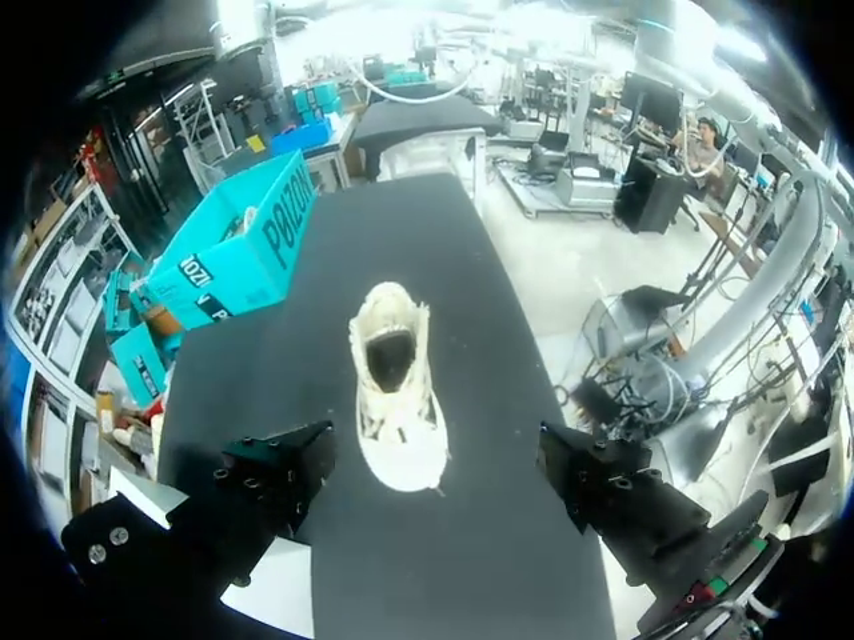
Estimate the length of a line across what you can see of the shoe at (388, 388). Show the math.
Physical size ≈ 7.4 cm
Opposite edges: (357, 392), (429, 383)
Size in the image = √((429 - 357)² + (392 - 383)²) = 73 px
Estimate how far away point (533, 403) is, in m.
0.329
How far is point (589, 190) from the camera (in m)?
1.552
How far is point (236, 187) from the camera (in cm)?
57.0
